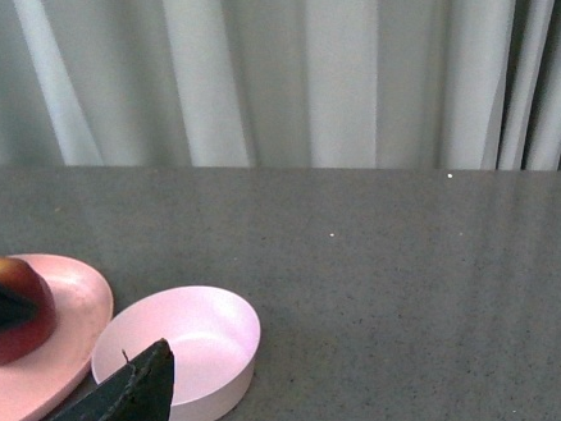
Operator: If you want to line up with the bowl at (209, 325), is it a left or a right move?
A: left
B: right
Robot: A
Operator: If you want to line up with the apple at (7, 344), is it a left or a right move?
A: left
B: right
Robot: A
Operator: How far forward of the tool tip is the apple at (7, 344), along the tool axis?
A: 227 mm
B: 120 mm
Robot: A
